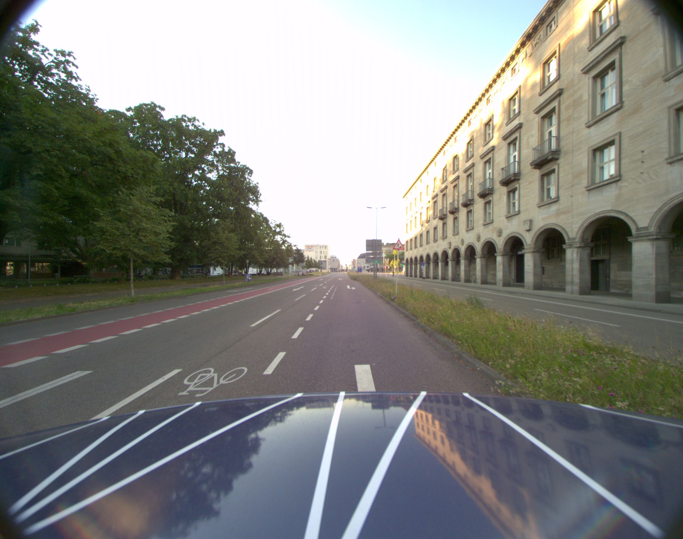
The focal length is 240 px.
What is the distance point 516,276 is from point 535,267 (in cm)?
720

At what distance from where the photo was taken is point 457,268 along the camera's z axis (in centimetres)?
3919

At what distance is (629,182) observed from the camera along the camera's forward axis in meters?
12.4

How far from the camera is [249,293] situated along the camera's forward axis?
59.3 ft

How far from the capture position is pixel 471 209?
27981 millimetres

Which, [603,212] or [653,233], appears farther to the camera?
[603,212]

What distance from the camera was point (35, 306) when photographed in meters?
11.8

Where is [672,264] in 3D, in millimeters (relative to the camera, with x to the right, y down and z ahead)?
(18296, -406, 13326)

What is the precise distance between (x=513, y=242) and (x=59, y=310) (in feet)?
113

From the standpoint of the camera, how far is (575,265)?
15.2m

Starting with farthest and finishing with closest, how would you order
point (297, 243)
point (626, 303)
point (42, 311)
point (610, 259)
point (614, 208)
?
point (297, 243) → point (610, 259) → point (614, 208) → point (626, 303) → point (42, 311)

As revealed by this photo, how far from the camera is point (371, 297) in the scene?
1386 centimetres

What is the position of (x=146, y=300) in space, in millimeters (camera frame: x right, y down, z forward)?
(-11146, 1614, 13594)

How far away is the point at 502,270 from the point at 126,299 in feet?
95.0

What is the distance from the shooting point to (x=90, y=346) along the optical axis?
5.70m

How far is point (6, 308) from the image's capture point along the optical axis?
36.3 ft

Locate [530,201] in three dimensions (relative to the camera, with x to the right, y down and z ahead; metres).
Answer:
(14.87, -5.63, 19.03)

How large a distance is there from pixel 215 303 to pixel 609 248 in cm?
2578

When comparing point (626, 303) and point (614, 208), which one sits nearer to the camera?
point (626, 303)

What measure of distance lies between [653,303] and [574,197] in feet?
24.2

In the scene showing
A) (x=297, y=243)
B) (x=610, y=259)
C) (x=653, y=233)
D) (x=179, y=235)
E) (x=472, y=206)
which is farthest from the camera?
(x=297, y=243)

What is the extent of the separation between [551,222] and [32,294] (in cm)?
3359

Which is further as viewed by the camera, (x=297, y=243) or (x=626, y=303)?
(x=297, y=243)
